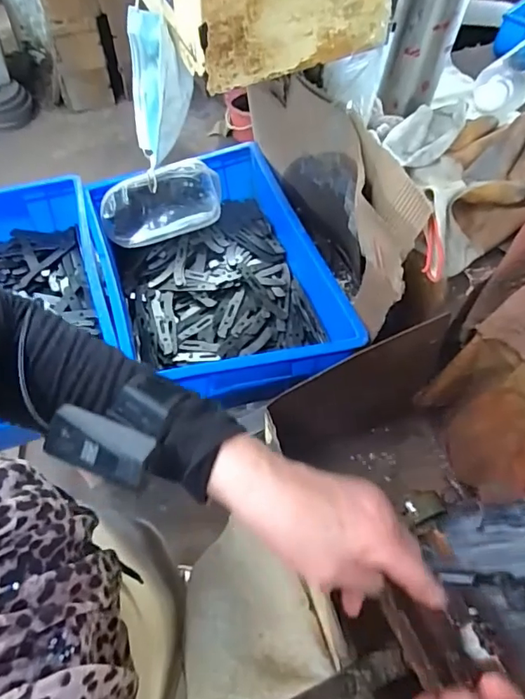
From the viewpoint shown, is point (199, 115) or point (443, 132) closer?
point (443, 132)

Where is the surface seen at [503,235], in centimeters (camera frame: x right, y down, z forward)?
(24.0, -11.6, 52.9)

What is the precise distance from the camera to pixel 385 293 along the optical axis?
64.7cm

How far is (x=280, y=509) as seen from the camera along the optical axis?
12.48 inches

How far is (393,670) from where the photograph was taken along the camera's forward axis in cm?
42.7

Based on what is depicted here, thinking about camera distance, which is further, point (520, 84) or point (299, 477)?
point (520, 84)

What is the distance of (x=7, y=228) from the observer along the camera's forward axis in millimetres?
813

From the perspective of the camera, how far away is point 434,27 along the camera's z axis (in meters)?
0.553

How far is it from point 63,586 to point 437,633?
300 millimetres

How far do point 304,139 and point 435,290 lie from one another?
0.291 meters

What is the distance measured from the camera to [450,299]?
23.23 inches

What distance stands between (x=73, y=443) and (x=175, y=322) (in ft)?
1.525

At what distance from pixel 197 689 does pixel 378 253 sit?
1.655 feet

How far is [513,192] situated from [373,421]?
30.5cm

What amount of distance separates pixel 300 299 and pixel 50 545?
0.559 meters

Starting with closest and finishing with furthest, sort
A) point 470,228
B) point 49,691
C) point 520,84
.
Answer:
point 49,691, point 470,228, point 520,84

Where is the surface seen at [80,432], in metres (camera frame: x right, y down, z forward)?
(-0.109, 0.049, 0.297)

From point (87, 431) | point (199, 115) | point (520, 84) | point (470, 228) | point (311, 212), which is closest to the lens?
point (87, 431)

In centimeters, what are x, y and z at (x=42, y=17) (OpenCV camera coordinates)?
(-87.1, -132.1, 182.9)

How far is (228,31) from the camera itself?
1.374ft

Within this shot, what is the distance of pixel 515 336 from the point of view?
18.37 inches

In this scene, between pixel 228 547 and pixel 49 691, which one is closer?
pixel 49 691

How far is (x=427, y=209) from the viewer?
495 millimetres
